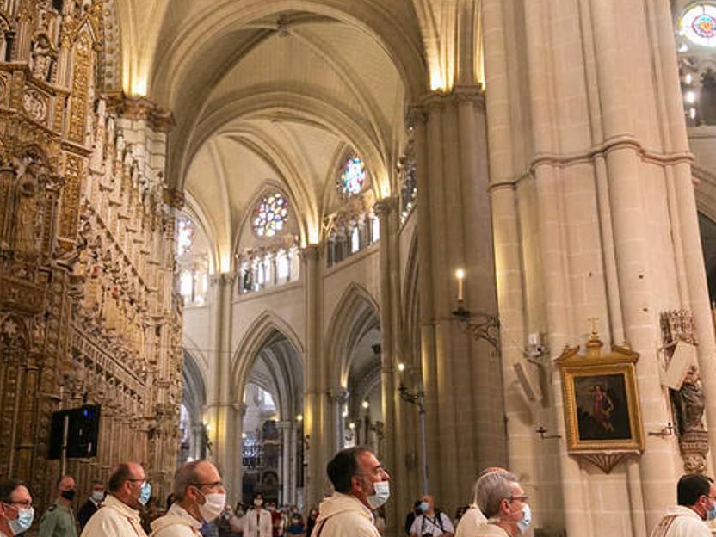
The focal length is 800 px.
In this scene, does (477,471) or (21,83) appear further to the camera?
(477,471)

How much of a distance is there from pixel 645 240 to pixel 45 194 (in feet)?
23.9

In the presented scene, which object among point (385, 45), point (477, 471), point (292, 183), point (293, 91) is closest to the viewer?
point (477, 471)

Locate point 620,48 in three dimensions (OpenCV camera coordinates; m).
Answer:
(2.99, -2.52, 9.66)

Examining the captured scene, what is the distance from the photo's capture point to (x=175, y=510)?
12.0 ft

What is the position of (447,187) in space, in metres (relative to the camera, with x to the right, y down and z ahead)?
(1.90, -1.74, 17.59)

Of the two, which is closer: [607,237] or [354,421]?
[607,237]

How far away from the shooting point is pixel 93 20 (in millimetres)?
11967

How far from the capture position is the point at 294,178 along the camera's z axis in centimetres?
3271

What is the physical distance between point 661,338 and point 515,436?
1877 mm

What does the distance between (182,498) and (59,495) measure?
375 centimetres

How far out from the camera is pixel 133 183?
56.9 feet

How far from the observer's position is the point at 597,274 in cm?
903

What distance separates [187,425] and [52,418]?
1257 inches

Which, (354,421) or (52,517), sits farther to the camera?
(354,421)

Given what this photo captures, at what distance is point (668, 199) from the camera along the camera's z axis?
9.57 meters

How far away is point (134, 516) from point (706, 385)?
675cm

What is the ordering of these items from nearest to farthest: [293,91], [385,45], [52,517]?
[52,517] → [385,45] → [293,91]

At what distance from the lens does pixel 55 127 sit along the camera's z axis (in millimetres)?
10602

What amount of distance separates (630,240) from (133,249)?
1166 cm

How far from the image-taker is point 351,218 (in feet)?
102

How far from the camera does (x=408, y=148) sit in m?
24.6

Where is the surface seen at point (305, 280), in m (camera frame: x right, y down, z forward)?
(-2.14, 0.48, 32.49)
